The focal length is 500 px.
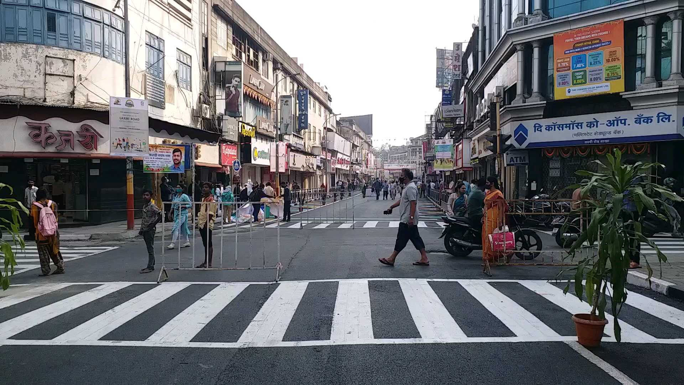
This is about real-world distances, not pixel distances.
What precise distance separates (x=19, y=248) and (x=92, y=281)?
704 centimetres

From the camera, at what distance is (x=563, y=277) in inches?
370

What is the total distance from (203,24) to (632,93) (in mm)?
22284

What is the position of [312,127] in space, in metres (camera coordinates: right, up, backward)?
(-3.39, 7.46, -57.44)

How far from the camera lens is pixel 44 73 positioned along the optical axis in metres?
18.7

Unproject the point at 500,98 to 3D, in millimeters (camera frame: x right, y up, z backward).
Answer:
(7798, 4640, -24500)

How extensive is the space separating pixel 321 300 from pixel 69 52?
16807mm

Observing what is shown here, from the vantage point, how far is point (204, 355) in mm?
5238

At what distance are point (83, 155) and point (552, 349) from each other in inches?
744

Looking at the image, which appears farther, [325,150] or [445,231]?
[325,150]

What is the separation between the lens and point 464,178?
4934 cm

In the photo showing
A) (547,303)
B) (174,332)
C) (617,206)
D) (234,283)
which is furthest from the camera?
(234,283)

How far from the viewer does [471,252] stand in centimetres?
1252

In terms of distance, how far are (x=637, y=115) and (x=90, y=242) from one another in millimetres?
21007

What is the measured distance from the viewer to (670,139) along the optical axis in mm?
19031

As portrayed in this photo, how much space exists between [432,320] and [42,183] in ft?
62.6

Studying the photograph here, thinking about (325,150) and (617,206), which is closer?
(617,206)

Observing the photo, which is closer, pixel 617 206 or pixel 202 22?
pixel 617 206

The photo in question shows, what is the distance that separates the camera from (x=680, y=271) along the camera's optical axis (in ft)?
30.9

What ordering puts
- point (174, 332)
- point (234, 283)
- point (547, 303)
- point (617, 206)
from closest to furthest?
point (617, 206) < point (174, 332) < point (547, 303) < point (234, 283)

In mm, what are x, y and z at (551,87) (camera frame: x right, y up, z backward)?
(9709, 4883, -23078)

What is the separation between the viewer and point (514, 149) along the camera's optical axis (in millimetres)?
23750

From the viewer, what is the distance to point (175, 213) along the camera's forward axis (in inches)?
524
